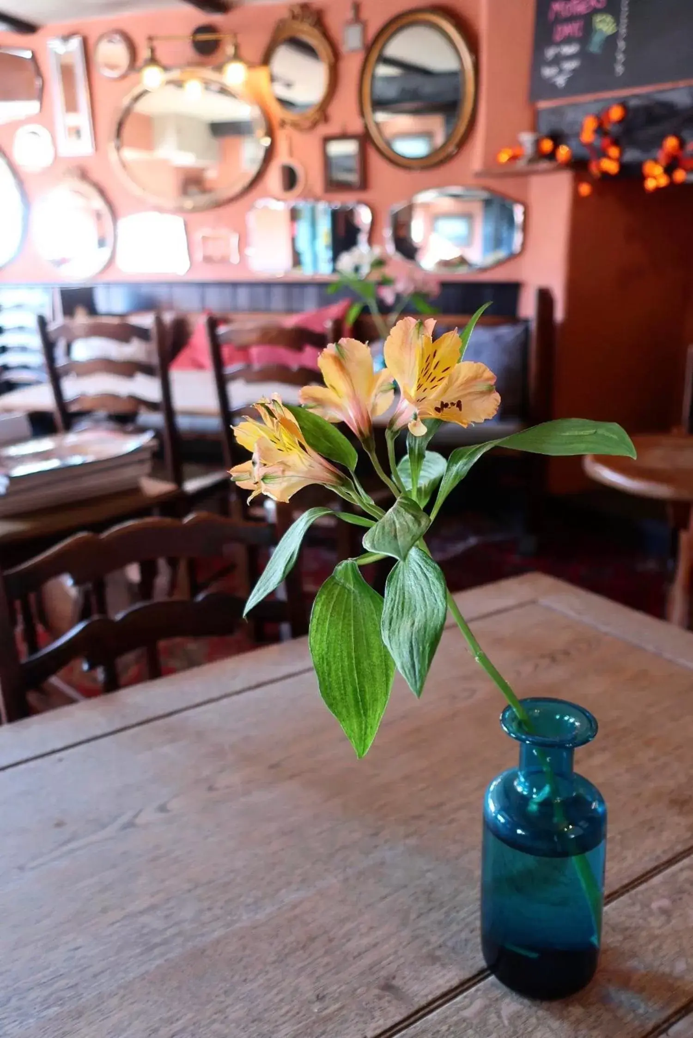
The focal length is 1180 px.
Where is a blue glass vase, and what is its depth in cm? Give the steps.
Pixel: (544, 856)
Edges: (539, 998), (548, 699)
Size in pixels = √((548 − 539)² + (998 − 699)²) = 299 px
Actual size ≈ 14.7 cm
Distance from the camera = focal length × actual size ÷ size in pixels = 1180 × 14.7 ÷ 299 = 58.0 cm
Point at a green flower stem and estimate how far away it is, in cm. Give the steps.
Pixel: (544, 763)
Edges: (448, 592), (598, 938)
Size in pixels = √((598 − 448)² + (938 − 592)²) = 377 px
Actual size ≈ 18.3 cm
Distance from the camera = focal length × actual size ÷ size in pixels = 1180 × 18.3 ÷ 377 = 57.3 cm
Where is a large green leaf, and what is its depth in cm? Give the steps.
Pixel: (544, 445)
Edges: (446, 470), (623, 429)
Size in pixels = √((623 − 446)² + (470 − 429)²) = 182 px
Actual size ≈ 8.4 cm
Distance from the camera = focal length × actual size ÷ size in pixels = 1180 × 8.4 ÷ 182 = 54.5 cm
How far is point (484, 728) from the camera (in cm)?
74.5
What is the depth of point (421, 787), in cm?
70.2
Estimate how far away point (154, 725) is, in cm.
75.5
